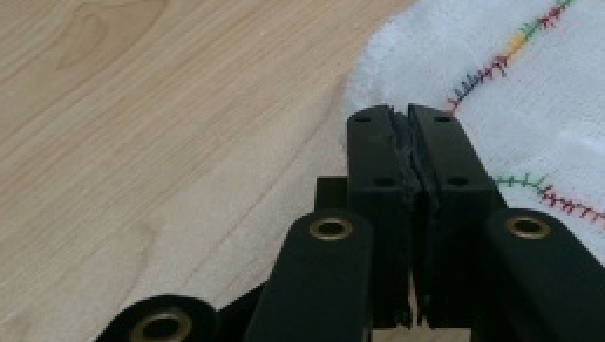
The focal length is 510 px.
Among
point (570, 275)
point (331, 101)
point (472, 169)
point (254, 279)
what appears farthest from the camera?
point (331, 101)

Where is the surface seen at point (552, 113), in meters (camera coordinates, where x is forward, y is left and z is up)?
(0.128, -0.066, 0.015)

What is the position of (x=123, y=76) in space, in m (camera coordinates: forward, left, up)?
(0.153, 0.051, 0.027)

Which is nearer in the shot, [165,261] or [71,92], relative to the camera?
[165,261]

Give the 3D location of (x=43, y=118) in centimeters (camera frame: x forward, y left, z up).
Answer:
(14.9, 7.0, 1.5)

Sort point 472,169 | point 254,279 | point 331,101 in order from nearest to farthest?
point 472,169, point 254,279, point 331,101

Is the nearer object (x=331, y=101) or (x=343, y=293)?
(x=343, y=293)

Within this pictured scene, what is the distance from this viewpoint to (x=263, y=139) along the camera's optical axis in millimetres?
139

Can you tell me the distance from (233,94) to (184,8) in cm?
3.9

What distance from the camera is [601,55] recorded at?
0.465 ft

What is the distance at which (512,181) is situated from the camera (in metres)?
0.115

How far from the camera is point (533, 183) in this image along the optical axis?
0.114 meters

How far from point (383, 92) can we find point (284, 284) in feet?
0.266

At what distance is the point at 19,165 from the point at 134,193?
3.3 centimetres

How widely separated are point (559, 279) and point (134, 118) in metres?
0.119

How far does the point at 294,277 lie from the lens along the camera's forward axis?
6.6 centimetres

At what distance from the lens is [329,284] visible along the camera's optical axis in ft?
0.210

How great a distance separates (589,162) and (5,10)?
0.177 meters

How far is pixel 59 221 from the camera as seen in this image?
133mm

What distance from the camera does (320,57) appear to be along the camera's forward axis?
0.493ft

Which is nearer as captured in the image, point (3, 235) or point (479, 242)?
point (479, 242)

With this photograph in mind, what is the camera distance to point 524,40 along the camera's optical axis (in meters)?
0.144
